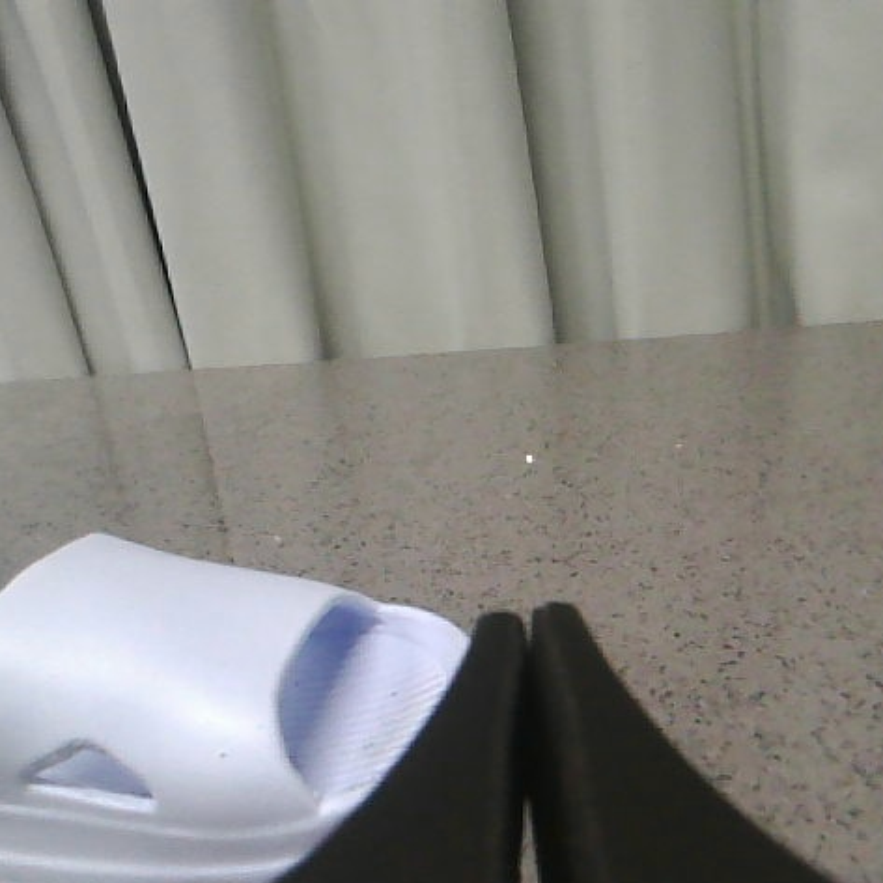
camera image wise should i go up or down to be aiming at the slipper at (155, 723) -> Down from the camera's view.
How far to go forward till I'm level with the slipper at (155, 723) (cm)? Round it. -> About 8 cm, forward only.
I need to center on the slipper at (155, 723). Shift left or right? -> My answer: left.
